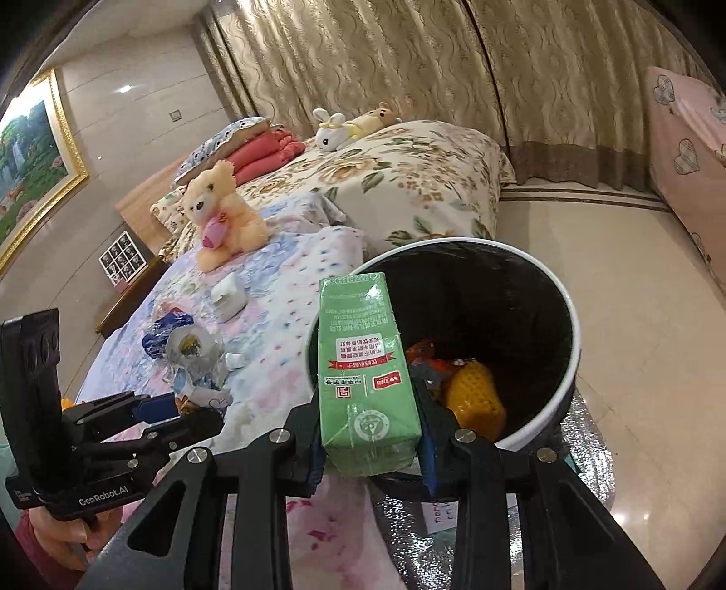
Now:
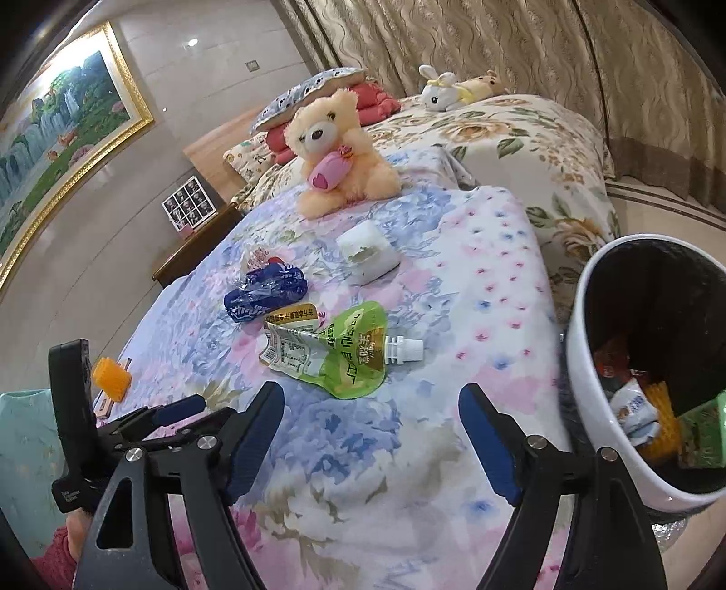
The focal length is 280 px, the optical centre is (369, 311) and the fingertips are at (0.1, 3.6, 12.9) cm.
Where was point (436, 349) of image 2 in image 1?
[253, 358]
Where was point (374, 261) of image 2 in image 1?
[228, 304]
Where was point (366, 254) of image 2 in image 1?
[223, 300]
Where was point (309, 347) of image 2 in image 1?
[185, 368]
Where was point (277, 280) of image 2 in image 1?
[174, 324]
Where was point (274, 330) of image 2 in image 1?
[169, 359]
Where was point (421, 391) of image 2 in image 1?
[239, 386]
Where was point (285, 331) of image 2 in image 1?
[175, 359]
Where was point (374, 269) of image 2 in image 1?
[230, 310]
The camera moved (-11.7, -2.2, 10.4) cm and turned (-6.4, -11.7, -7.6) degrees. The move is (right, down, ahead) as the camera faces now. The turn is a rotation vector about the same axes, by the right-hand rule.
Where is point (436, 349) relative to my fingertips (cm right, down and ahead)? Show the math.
Match in image 1: (253, 358)
Lens distortion: too large to triangulate
Depth by eye ≈ 19.3 cm
Right of the camera ≈ 4.8 cm
Down from the camera ≈ 2.7 cm
From the fingertips = (right, down, depth) - fingertips = (4.8, 2.7, 19.3) - (0.1, 3.6, 12.9) = (4.7, -0.9, 6.4) cm
Between the fingers? no
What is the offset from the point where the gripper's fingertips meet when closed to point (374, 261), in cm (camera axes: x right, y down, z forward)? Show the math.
Match in image 1: (228, 304)
Lens distortion: too large to triangulate
Depth by eye ≈ 26.6 cm
Right of the camera ≈ 0.5 cm
Down from the camera ≈ -4.9 cm
From the fingertips = (right, down, depth) - fingertips = (0.5, -4.9, 26.6) - (0.1, 3.6, 12.9) = (0.4, -8.5, 13.7) cm
Between the fingers? no
